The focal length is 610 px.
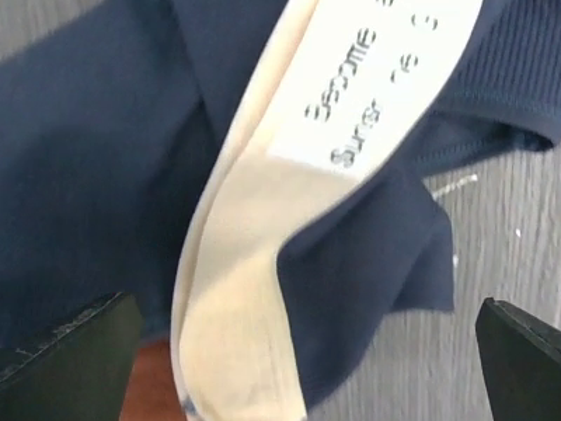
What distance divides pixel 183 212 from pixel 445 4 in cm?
8.9

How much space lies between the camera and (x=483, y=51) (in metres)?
0.17

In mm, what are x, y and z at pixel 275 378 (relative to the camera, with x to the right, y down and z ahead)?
(-1, 52, 184)

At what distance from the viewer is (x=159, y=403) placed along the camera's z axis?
20.8cm

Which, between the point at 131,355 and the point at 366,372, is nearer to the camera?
the point at 131,355

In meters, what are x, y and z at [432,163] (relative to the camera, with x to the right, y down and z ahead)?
(0.049, -0.015, 0.192)

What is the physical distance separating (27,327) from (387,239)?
9.8 cm

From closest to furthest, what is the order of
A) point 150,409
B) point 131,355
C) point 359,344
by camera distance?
point 131,355 < point 359,344 < point 150,409

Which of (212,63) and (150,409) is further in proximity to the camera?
(150,409)

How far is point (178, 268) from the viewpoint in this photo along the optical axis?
0.561 feet

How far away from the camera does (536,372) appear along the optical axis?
106 mm

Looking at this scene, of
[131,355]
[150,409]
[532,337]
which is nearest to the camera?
[532,337]

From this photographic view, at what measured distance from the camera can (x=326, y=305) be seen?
0.614 ft

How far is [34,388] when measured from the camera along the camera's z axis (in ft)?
0.32

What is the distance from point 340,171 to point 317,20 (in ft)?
0.14

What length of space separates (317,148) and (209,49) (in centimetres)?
3.7

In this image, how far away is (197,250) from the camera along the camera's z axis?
167mm

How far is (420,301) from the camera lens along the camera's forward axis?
19.1 cm

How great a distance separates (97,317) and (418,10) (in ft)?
0.30

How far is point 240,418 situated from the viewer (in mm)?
184

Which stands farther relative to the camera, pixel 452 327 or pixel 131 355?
pixel 452 327

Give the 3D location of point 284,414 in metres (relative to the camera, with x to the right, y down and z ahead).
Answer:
(0.001, 0.064, 0.187)

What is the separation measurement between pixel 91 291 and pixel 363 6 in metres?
0.10
